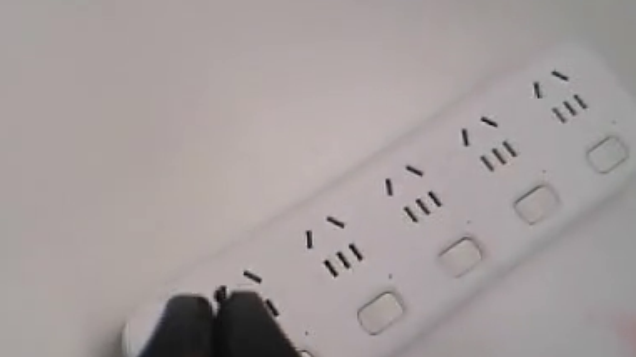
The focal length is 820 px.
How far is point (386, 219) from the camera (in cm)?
34.3
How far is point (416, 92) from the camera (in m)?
0.393
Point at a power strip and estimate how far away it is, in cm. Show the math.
Pixel: (378, 256)
Opposite edges: (350, 174), (440, 318)
Span in pixels = sqrt((440 - 350)**2 + (318 - 174)**2) = 170 px
Physical span ~ 6.9 cm
Depth = focal length * physical span / span in pixels = 820 * 6.9 / 170 = 33.3 cm
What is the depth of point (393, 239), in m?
0.340
